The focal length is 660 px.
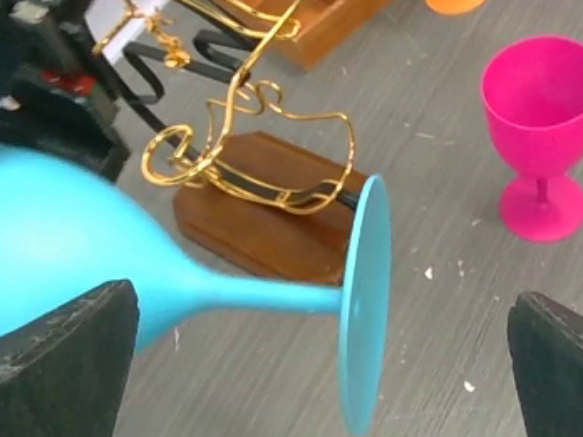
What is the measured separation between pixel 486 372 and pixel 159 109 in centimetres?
48.5

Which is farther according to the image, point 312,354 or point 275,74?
point 275,74

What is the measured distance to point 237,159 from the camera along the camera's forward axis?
26.98 inches

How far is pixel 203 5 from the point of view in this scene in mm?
407

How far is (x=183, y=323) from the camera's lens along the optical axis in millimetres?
623

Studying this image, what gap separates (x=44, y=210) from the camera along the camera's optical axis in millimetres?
195

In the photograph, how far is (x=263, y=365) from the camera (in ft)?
1.89

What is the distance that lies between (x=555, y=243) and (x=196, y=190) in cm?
35.4

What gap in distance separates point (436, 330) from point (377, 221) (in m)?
0.38

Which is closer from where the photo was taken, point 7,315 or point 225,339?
point 7,315

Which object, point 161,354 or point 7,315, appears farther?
point 161,354

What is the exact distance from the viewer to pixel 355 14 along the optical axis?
2.449 ft

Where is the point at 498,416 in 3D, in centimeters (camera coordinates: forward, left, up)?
(49.3, -15.9, -15.2)

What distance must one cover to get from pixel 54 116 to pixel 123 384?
0.499 ft

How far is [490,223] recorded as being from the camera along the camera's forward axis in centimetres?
57.9

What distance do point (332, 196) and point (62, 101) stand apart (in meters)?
0.31

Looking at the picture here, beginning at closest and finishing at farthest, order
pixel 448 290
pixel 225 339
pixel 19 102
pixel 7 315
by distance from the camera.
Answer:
pixel 7 315
pixel 19 102
pixel 448 290
pixel 225 339

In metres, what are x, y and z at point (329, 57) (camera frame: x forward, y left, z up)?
(0.748, -0.044, 0.183)

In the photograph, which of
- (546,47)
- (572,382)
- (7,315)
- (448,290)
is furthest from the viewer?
(448,290)

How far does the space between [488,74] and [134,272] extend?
34.6 cm

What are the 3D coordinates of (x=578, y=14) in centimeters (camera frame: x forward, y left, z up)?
(67.1, -30.2, 21.5)

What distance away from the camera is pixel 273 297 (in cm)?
18.9

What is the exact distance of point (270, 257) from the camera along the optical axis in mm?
616
